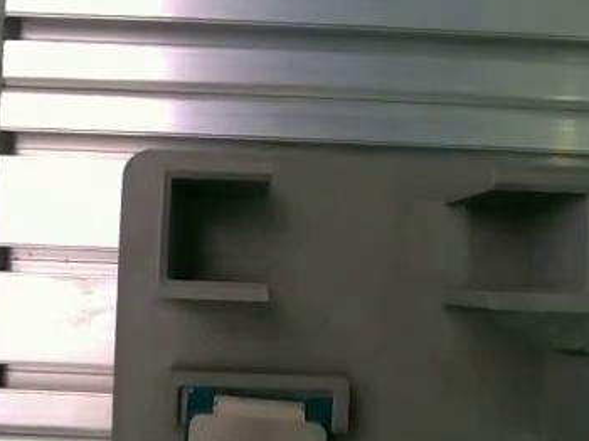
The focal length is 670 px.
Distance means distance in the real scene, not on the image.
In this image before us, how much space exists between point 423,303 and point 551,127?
77 millimetres

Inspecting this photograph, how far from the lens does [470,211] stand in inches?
9.04

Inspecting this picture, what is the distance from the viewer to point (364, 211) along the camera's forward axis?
0.744ft

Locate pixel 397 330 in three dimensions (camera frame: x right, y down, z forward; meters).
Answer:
(0.034, 0.037, 0.224)

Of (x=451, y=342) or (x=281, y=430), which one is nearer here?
(x=281, y=430)

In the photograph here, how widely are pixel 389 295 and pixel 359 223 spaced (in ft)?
0.09

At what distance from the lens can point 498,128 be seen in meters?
0.24

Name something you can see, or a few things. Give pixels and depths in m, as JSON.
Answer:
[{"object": "grey tray", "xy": [443, 394], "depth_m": 0.225}]

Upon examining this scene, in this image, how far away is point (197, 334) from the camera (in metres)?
0.22

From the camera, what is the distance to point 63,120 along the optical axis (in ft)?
0.74

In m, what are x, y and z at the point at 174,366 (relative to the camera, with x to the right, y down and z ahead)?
(-0.040, 0.048, 0.216)

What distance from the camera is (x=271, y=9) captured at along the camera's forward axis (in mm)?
234

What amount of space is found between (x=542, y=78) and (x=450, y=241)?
0.221 feet

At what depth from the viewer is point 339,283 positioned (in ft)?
0.73

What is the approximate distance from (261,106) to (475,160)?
0.08 m

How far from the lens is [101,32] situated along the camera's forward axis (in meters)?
0.23
